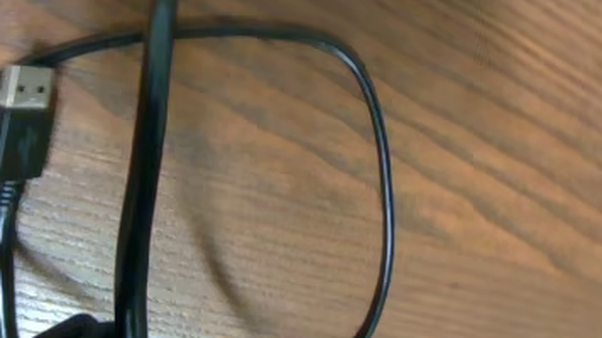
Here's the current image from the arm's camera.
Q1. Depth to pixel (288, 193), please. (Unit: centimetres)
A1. 19.9 cm

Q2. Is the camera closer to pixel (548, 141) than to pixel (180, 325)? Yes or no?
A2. no

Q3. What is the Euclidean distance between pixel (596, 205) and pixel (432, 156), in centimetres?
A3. 9.4 cm

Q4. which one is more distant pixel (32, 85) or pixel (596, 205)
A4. pixel (596, 205)

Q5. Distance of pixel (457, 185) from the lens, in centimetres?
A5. 22.0 cm

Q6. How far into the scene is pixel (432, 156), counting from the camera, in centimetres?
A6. 21.4 cm

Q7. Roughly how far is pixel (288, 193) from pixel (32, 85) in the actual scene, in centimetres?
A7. 8.6 cm

